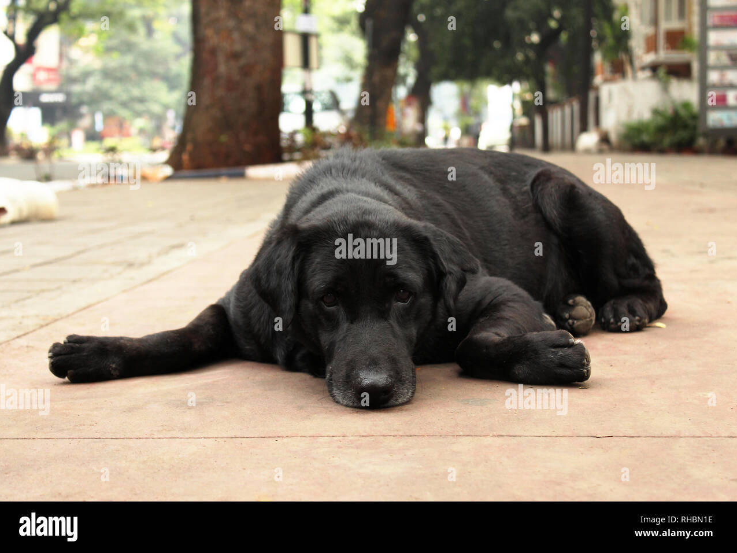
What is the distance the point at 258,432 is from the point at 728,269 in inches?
172

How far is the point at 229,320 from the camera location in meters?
4.37

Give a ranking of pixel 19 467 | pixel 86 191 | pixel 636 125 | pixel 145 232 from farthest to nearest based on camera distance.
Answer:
pixel 636 125
pixel 86 191
pixel 145 232
pixel 19 467

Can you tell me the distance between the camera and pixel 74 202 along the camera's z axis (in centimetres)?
1404

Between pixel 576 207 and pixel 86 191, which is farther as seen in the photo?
pixel 86 191

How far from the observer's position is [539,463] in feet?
8.65

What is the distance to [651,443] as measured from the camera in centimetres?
281

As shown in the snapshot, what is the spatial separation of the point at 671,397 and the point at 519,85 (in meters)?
50.2

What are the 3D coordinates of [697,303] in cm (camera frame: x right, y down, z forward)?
(188, 15, 530)

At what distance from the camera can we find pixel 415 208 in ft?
14.5

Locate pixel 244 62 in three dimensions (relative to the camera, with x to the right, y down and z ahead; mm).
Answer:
(-2302, -3967, 17212)

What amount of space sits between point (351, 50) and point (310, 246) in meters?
74.9

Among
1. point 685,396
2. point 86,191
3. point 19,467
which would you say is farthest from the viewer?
point 86,191

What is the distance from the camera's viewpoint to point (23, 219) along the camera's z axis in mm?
11114

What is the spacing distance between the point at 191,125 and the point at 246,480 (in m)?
15.8

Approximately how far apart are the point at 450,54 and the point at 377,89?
1821cm

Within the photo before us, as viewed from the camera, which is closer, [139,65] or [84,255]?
[84,255]

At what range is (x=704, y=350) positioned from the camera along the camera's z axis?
13.6 feet

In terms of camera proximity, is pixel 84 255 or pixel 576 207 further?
pixel 84 255

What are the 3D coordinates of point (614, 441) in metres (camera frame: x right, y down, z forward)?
(0.75, 0.50, 2.84)

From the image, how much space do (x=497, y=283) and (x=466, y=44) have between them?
39705mm

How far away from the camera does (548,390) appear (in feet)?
11.4

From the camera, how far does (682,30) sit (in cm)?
3704
